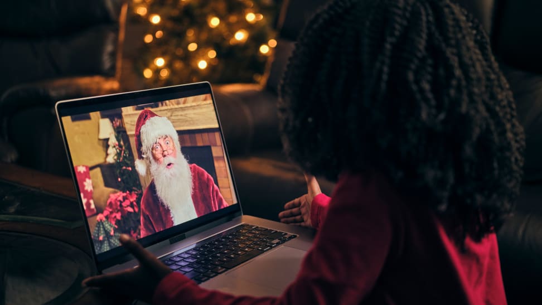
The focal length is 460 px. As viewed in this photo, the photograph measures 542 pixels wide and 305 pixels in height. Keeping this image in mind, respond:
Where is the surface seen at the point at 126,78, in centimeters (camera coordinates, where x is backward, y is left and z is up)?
(-375, 117, 60)

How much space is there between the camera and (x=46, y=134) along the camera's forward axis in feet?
5.63

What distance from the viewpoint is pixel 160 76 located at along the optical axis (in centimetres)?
302

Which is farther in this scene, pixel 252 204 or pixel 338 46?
pixel 252 204

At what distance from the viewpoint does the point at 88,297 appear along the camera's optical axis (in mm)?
576

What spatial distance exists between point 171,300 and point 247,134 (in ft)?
3.77

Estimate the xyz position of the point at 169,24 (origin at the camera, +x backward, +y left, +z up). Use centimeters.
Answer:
(-297, 65, 82)

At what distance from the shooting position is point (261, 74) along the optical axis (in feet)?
10.3

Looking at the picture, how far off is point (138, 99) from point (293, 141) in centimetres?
32

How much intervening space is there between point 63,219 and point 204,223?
0.89 feet

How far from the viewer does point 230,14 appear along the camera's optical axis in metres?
3.01

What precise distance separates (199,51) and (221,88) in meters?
1.27

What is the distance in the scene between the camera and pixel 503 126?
0.55 m

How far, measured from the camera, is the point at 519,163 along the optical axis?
60cm

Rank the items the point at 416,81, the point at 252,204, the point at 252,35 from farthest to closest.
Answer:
the point at 252,35 → the point at 252,204 → the point at 416,81

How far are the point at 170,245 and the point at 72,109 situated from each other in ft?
0.85

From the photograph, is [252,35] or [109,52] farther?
[252,35]

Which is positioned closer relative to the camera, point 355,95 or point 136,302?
point 355,95

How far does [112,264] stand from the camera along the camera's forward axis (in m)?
0.67

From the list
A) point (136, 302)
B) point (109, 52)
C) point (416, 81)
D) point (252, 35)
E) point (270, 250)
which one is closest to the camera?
point (416, 81)

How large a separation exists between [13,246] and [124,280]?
287mm

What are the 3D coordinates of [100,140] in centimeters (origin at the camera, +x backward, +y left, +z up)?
(-70, 26, 2)

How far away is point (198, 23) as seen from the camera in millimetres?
3014
